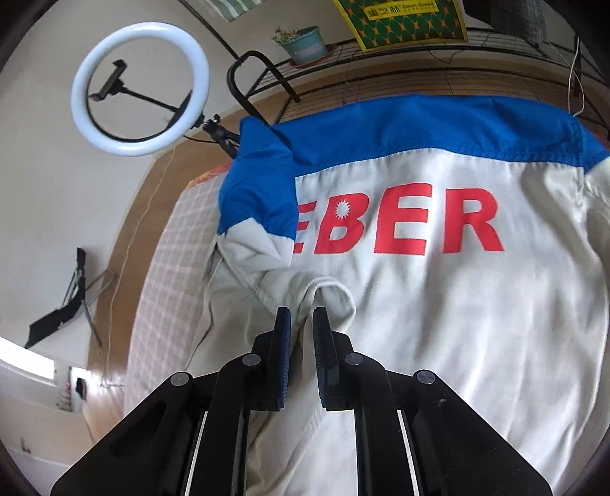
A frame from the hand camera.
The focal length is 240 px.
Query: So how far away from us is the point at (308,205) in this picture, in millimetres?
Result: 198 mm, roughly.
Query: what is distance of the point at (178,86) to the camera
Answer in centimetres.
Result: The depth is 116.7 cm.
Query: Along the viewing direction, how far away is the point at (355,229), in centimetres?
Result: About 16.8 cm.
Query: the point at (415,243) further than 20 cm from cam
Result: no
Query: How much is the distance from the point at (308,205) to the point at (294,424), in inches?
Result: Best guess: 6.6 in.
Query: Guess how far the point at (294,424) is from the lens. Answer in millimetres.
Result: Roughly 114 mm.
